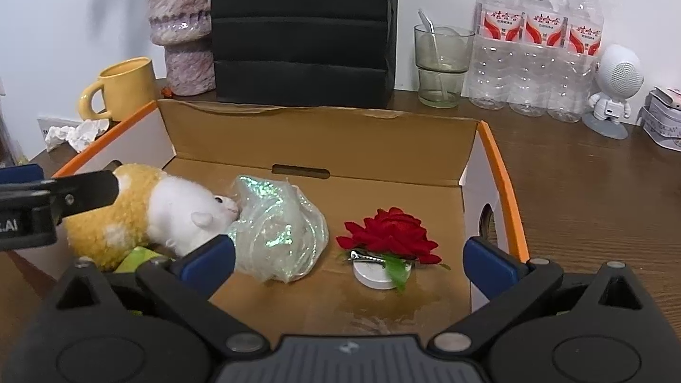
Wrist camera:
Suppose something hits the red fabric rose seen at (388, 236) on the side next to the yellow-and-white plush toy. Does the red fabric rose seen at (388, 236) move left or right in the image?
Right
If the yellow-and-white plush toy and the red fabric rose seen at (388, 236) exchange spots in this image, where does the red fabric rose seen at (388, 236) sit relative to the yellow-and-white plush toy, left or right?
Left
